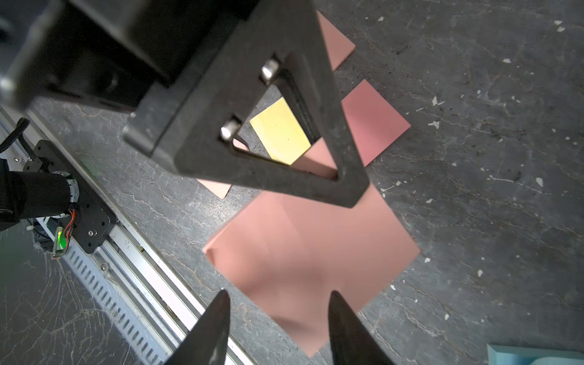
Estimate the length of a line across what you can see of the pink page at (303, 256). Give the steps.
Physical span ≈ 8.0 cm
Opposite edges: (255, 303), (375, 189)
Apparent span = sqrt((375 - 255)^2 + (303 - 189)^2) = 166 px
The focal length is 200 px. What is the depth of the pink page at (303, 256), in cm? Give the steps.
Distance = focal length * physical span / apparent span = 200 * 8.0 / 166 = 9.6 cm
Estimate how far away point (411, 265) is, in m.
0.236
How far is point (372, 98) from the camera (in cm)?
24.4
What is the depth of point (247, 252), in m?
0.097
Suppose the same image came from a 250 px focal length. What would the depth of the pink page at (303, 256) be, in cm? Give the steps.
Distance = focal length * physical span / apparent span = 250 * 8.0 / 166 = 12.0 cm
